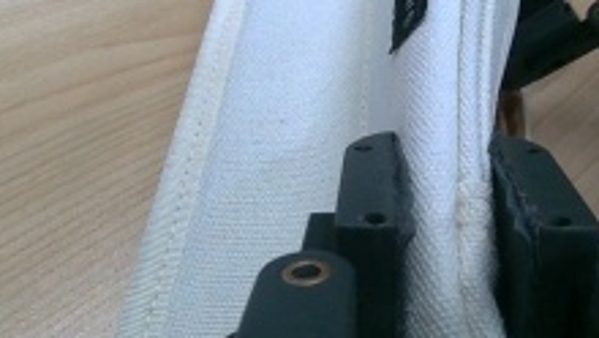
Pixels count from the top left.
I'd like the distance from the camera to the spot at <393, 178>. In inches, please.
4 inches.

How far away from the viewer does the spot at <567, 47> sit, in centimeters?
19 centimeters.

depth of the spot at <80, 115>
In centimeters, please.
20 centimeters.

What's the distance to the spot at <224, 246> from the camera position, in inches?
7 inches.

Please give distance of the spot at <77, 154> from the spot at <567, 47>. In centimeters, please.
16 centimeters.

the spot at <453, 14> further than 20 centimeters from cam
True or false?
False.

